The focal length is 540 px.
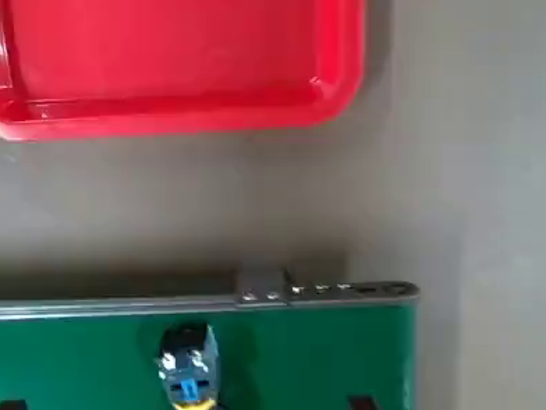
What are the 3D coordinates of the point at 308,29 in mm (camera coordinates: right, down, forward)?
(23, -115, 361)

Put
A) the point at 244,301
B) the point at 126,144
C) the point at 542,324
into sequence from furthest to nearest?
the point at 542,324, the point at 126,144, the point at 244,301

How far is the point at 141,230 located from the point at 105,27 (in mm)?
145

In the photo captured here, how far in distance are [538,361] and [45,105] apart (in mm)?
412

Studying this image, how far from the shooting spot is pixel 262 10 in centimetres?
35.8

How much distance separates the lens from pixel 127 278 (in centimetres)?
40.3

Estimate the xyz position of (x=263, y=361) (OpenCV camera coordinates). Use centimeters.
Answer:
(-0.6, 10.1, 34.8)

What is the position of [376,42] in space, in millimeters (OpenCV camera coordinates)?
(68, -108, 368)

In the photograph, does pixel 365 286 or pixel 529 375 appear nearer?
pixel 365 286

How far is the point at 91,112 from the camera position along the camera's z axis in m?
0.354

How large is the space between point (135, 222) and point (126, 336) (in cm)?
8.9

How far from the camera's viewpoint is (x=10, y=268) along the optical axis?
399 millimetres

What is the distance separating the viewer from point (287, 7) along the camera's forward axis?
35.8 centimetres

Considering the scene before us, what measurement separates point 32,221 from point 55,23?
144 mm

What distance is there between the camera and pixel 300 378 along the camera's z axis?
1.152 ft

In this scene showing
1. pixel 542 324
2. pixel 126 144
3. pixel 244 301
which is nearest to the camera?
pixel 244 301

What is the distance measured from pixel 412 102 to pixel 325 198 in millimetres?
88

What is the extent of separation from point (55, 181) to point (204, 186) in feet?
0.362

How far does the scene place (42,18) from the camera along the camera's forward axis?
355 mm

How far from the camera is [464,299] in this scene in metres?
0.413

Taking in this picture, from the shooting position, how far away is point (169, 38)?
0.361 m

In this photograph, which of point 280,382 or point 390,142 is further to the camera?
point 390,142

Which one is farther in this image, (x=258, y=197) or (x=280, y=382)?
(x=258, y=197)
